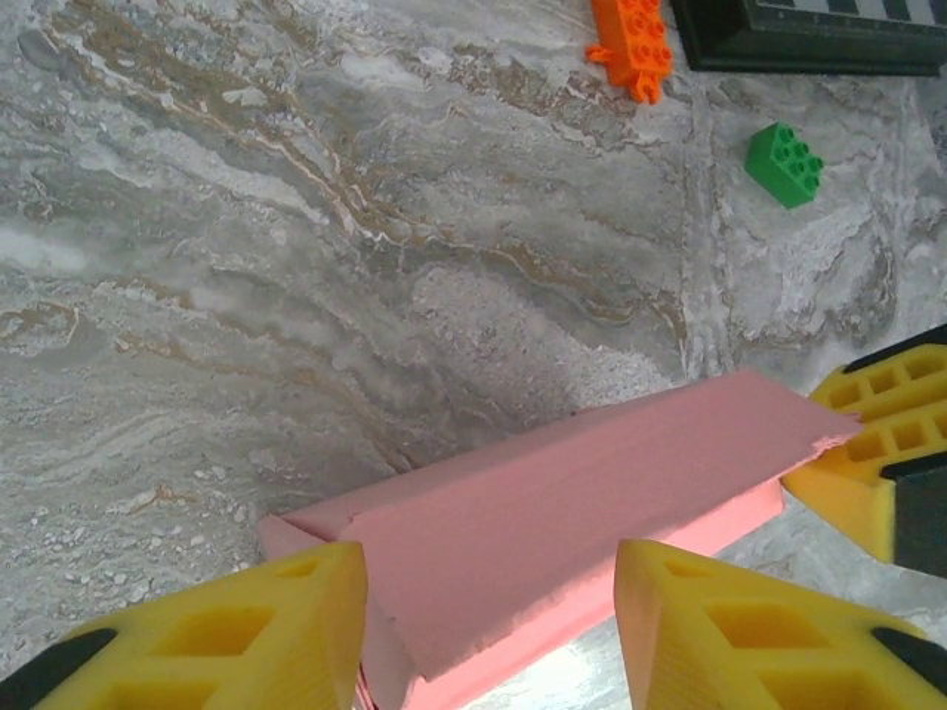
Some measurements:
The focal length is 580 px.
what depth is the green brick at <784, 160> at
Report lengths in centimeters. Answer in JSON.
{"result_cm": 37.0}
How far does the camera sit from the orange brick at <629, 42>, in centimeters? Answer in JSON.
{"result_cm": 31.7}
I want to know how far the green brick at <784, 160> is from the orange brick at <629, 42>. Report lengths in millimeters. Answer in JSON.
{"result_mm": 134}
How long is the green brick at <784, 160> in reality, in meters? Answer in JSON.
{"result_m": 0.056}
